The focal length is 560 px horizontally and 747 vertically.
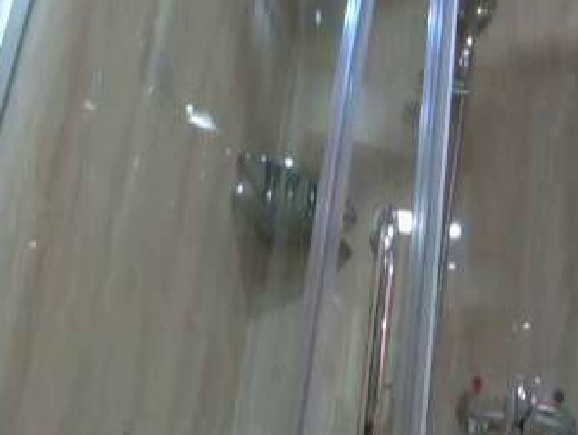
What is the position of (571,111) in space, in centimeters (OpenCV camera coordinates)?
(59.1, -16.3, 124.8)

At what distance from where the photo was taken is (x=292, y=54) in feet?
4.73

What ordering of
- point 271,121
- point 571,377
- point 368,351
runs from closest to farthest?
point 368,351, point 571,377, point 271,121

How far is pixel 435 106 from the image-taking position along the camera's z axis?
475mm

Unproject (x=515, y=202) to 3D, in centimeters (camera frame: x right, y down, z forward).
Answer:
(47.1, -2.0, 122.4)

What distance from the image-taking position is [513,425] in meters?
1.07

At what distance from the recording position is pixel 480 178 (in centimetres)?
125.7

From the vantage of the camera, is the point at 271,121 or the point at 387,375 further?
the point at 271,121

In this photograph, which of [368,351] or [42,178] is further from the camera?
[42,178]

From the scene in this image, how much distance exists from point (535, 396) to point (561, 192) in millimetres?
321

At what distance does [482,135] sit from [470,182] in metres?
0.09

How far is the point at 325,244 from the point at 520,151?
3.087 ft

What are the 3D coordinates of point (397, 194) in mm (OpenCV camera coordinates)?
(85, -12, 452)

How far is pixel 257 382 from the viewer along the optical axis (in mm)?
1236

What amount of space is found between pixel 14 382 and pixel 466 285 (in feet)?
3.03

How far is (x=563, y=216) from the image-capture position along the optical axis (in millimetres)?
1189

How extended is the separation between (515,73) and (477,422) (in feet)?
1.91

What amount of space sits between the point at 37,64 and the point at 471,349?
2.987 ft

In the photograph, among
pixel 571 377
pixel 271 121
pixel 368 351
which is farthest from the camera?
pixel 271 121

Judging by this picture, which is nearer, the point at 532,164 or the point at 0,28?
the point at 0,28

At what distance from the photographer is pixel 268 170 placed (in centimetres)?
125.0

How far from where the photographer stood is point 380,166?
45.6 centimetres

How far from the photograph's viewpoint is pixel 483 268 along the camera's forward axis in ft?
3.94
